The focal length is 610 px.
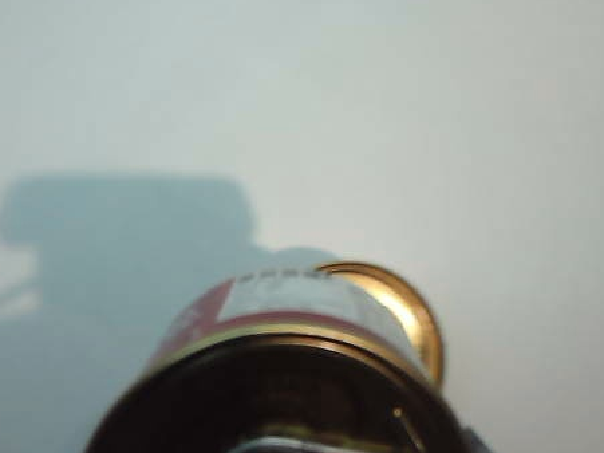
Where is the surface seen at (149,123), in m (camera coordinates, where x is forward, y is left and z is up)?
(0.233, 0.057, 0.039)

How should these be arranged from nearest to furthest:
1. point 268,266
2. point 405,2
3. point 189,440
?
1. point 189,440
2. point 268,266
3. point 405,2

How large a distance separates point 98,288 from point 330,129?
0.104 metres

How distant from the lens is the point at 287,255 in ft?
0.764

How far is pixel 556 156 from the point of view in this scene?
25.3 centimetres

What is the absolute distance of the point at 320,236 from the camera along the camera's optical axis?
0.773 ft

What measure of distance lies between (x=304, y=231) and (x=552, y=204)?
0.106 m

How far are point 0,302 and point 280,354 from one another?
16.8cm

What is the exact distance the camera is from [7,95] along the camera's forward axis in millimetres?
228

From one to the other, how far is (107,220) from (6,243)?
1.32 inches

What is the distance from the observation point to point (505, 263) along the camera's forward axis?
0.800 feet

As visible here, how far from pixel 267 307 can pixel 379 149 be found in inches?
6.31

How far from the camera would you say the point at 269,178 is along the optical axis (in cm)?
23.6

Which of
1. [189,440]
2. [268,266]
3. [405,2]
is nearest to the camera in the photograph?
[189,440]

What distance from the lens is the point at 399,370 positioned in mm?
82

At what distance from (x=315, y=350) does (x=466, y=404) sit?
0.172 m

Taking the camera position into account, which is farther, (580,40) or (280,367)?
(580,40)

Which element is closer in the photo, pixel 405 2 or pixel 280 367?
pixel 280 367

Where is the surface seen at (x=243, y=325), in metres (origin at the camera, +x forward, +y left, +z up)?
(0.086, 0.008, -0.014)

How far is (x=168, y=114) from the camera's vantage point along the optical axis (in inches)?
9.23

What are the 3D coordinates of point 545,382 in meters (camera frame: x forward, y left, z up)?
(0.239, -0.098, -0.063)

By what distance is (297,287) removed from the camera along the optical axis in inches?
4.07
